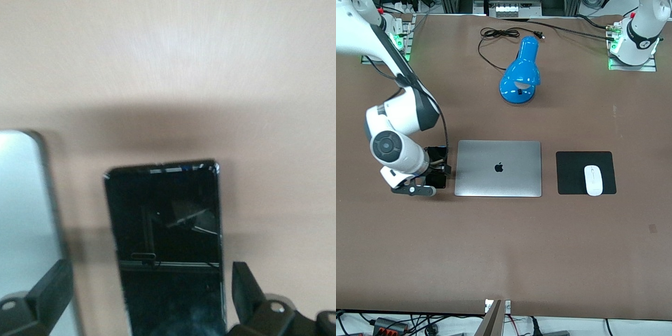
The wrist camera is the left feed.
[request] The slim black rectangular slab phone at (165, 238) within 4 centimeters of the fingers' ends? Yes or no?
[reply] yes
